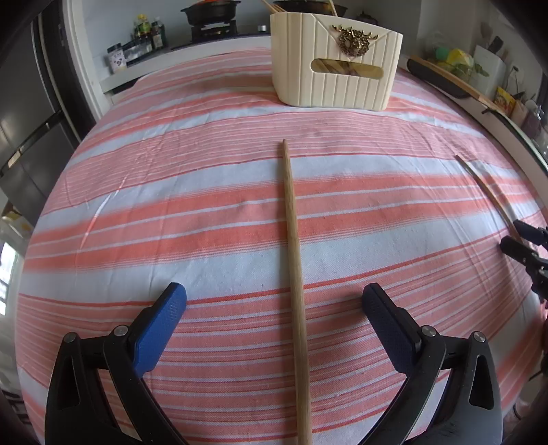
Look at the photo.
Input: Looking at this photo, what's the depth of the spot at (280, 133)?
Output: About 0.193 metres
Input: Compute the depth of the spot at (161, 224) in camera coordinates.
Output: About 0.136 metres
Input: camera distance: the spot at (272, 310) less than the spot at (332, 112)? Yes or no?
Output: Yes
